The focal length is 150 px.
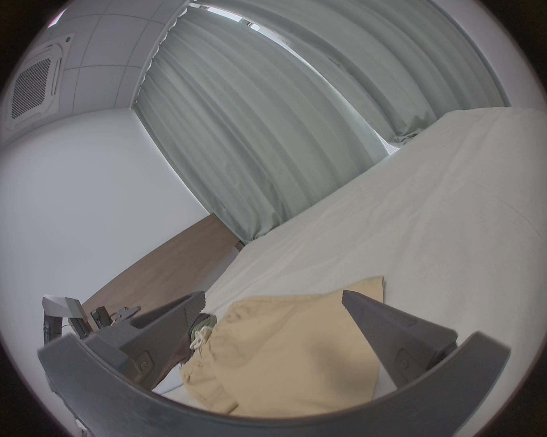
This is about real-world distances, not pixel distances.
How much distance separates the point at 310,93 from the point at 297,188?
65.6cm

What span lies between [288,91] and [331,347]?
117.4cm

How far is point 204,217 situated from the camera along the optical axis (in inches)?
56.46

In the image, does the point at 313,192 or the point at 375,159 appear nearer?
the point at 375,159

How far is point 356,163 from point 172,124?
67.03 inches

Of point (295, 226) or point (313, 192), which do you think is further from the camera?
point (313, 192)

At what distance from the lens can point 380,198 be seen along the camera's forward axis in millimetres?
427

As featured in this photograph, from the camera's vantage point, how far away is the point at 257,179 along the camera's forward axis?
113.8cm

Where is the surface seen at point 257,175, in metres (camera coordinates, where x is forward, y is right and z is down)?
(1.138, -0.127, -0.346)

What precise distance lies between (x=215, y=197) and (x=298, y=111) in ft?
3.449

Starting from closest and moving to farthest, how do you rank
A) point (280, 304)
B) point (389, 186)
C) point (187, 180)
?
point (280, 304), point (389, 186), point (187, 180)

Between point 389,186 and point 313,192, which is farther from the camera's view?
point 313,192

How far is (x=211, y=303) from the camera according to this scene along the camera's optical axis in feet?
2.188

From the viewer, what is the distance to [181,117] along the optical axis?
110.5 cm

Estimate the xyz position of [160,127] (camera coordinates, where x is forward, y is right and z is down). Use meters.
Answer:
(1.202, -1.240, -1.005)

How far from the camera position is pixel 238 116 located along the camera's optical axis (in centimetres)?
95.0

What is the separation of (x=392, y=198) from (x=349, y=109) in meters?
0.684

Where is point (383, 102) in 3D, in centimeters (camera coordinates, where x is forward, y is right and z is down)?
(59.2, 64.6, -68.4)

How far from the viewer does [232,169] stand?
119.9 cm

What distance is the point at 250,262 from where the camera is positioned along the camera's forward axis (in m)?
0.854

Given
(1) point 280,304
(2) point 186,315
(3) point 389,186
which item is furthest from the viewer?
(3) point 389,186

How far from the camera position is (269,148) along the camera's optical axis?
3.288 ft

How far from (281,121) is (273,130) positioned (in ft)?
0.246
